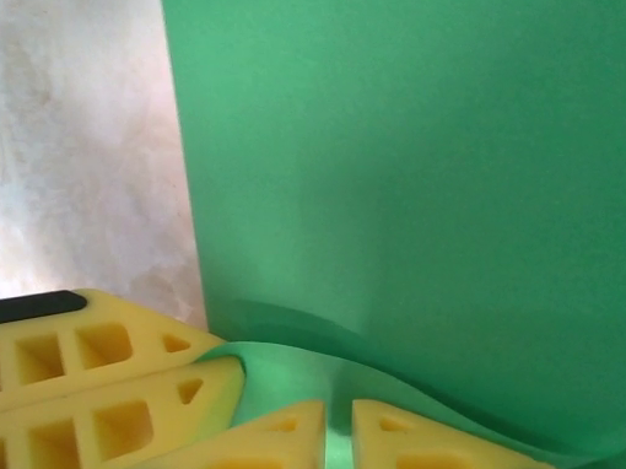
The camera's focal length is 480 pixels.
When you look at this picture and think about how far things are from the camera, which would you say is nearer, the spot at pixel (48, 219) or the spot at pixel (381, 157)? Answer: the spot at pixel (381, 157)
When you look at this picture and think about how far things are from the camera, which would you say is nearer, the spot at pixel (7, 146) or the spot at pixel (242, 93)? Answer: the spot at pixel (242, 93)
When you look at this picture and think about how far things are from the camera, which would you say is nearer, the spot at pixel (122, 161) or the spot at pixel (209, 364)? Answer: the spot at pixel (209, 364)
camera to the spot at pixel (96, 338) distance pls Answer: 0.097 m
